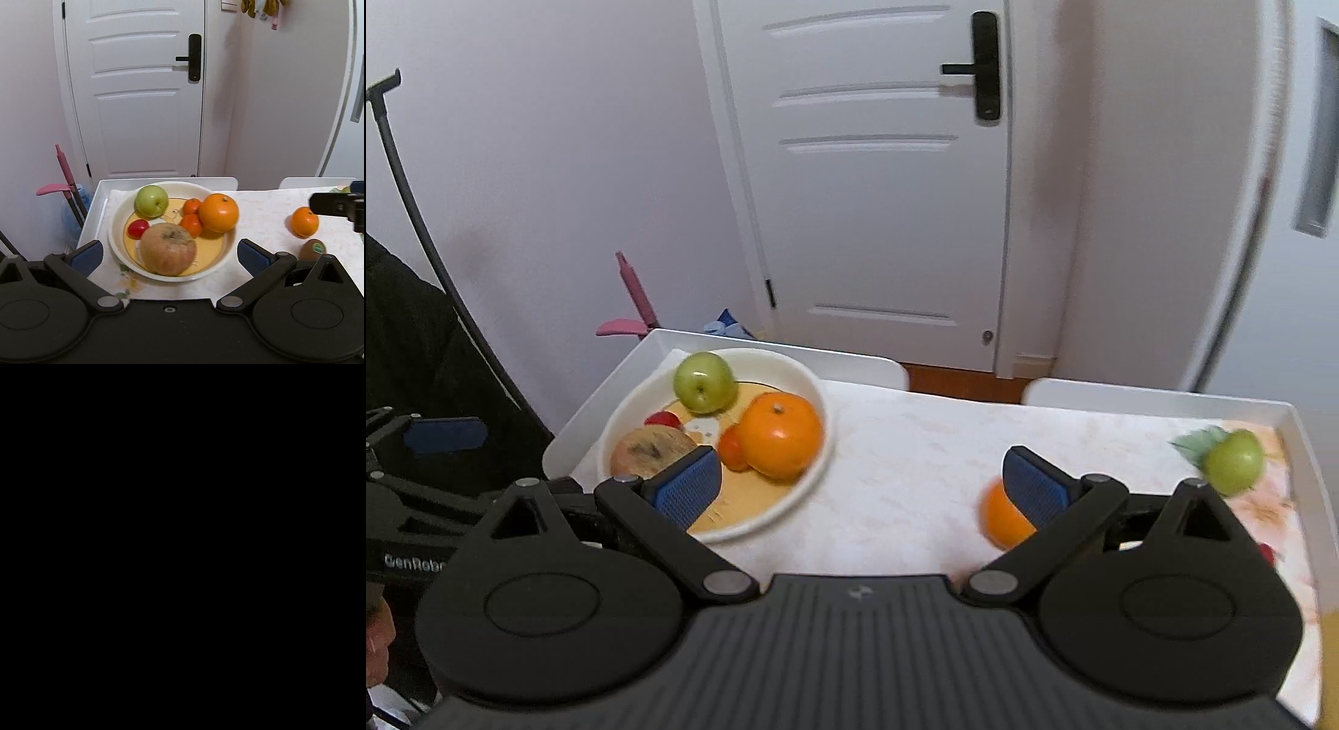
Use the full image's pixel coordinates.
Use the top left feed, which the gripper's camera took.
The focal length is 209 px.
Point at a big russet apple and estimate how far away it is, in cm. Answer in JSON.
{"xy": [168, 252], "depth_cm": 23.3}
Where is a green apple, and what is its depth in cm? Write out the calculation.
Position in the image: (151, 200)
Edges: (134, 201), (168, 201)
Span in pixels = 168 - 134 = 34 px
Real span: about 5.6 cm
Depth = focal length * real span / span in pixels = 209 * 5.6 / 34 = 34.4 cm
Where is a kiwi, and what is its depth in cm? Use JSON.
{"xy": [312, 248], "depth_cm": 26.1}
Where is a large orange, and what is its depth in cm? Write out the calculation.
Position in the image: (219, 208)
Edges: (201, 204), (237, 222)
Span in pixels = sqrt((237 - 201)^2 + (222 - 204)^2) = 40 px
Real span: about 5.9 cm
Depth = focal length * real span / span in pixels = 209 * 5.9 / 40 = 30.8 cm
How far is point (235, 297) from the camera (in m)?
0.062
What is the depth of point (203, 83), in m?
1.039
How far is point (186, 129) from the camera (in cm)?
122.4
